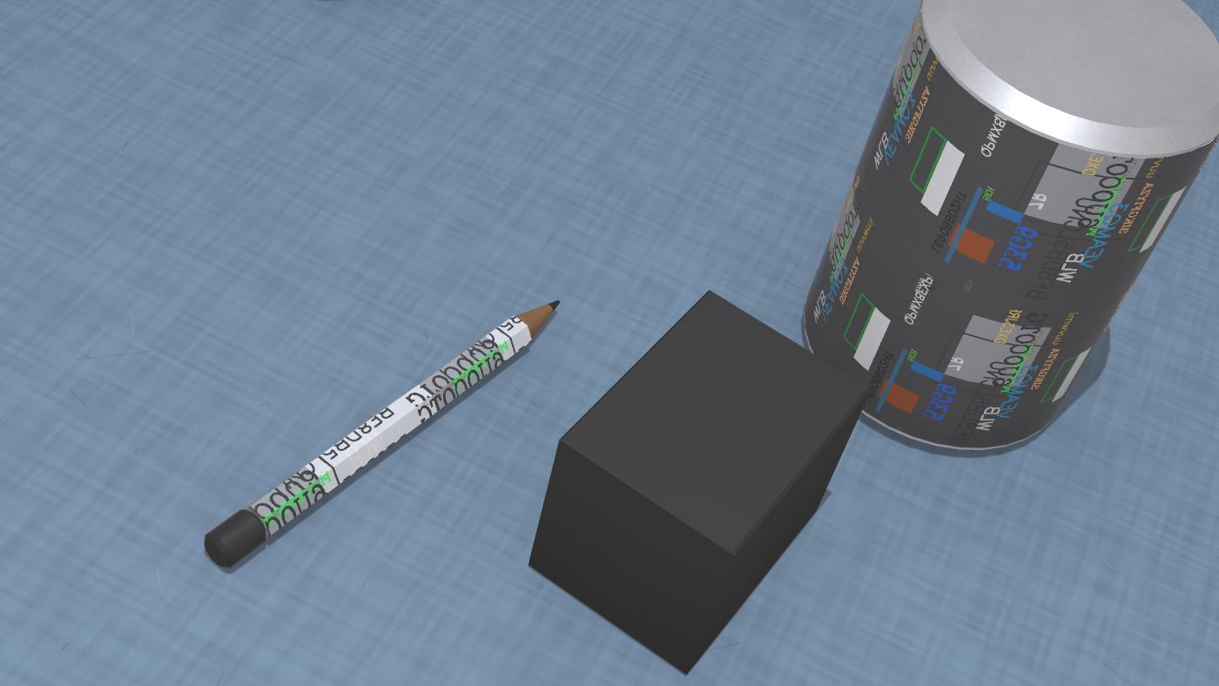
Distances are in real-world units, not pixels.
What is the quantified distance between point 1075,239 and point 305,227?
0.655 ft

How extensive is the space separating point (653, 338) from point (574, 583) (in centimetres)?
8.7

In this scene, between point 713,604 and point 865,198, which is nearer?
point 713,604

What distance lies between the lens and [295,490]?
37.1 centimetres

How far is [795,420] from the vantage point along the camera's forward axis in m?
0.359

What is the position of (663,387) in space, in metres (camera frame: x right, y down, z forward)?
(0.012, 0.010, 0.358)

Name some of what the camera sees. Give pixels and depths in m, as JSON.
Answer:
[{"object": "can", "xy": [1009, 206], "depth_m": 0.363}]

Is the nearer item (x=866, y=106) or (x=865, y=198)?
(x=865, y=198)

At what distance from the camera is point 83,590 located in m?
0.354

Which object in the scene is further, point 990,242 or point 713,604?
point 990,242

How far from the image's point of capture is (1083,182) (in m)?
0.354

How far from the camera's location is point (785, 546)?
0.391 m

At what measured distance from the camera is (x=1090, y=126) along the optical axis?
0.347 metres

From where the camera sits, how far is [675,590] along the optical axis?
0.351 meters

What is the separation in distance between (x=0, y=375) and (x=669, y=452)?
0.536 feet

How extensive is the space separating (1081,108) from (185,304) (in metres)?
0.221

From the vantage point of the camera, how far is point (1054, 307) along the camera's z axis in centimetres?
38.3

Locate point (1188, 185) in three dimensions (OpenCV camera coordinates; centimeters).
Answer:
(13.1, -3.6, 37.1)
